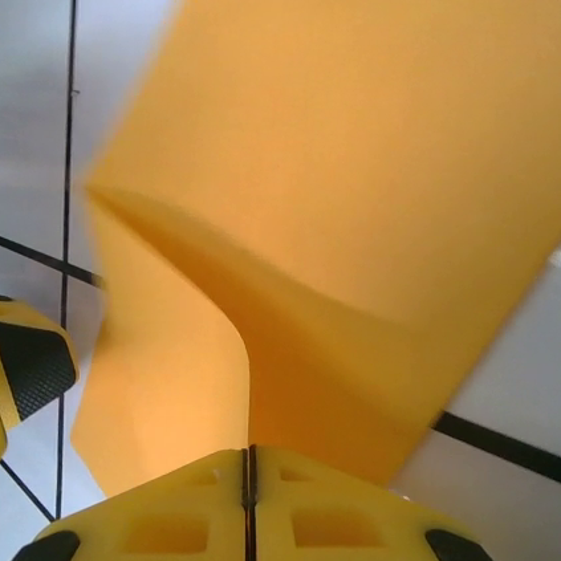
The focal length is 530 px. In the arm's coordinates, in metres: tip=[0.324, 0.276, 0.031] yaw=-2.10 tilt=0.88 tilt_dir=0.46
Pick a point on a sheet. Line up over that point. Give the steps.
Sheet: at (373, 159)
Where the gripper would land: (316, 450)
Gap right in the picture ≈ 0.015 m
Gap up in the picture ≈ 0.056 m
Picture right, in the arm's axes = (cos(yaw), sin(yaw)) = (cos(-2.10), sin(-2.10)) = (-0.505, -0.863)
Picture up, in the arm's axes = (-sin(yaw), cos(yaw)) = (0.863, -0.505)
Move = gap right × picture right + gap up × picture up = 0.015 × (-0.505, -0.863) + 0.056 × (0.863, -0.505) = (0.041, -0.041) m
New position = tip + move = (0.324, 0.276) + (0.041, -0.041) = (0.365, 0.235) m
Distance to move = √(0.041² + (-0.041)²) = 0.058 m
Lined up to begin with (within 0.02 m)? 0.058 ≥ 0.02, so no
